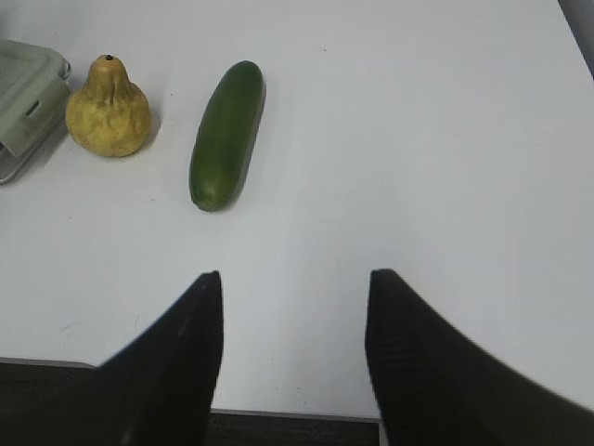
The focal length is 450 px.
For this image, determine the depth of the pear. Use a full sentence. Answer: Seen from the camera, the pear lies at a depth of 0.399 m.
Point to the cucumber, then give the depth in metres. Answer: (225, 135), 0.406 m
